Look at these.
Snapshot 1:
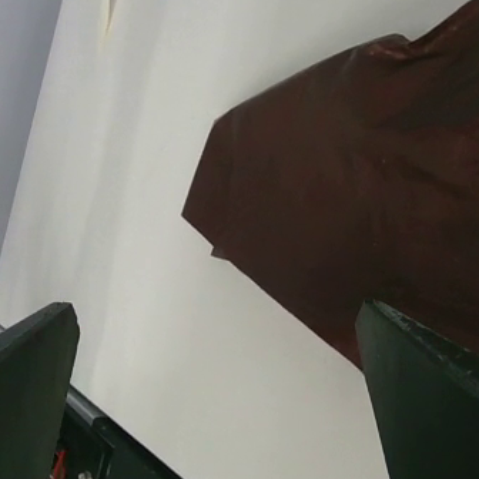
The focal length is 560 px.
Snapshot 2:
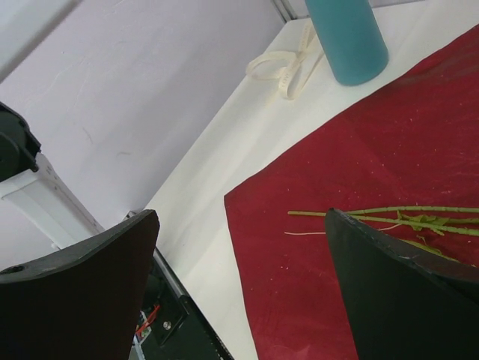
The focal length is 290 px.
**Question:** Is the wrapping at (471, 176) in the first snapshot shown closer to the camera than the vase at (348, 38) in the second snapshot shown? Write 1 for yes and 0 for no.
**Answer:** 1

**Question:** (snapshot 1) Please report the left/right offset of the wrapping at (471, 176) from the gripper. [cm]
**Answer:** 12.0 cm to the right

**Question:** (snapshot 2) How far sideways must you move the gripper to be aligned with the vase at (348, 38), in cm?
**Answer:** 17.2 cm to the right

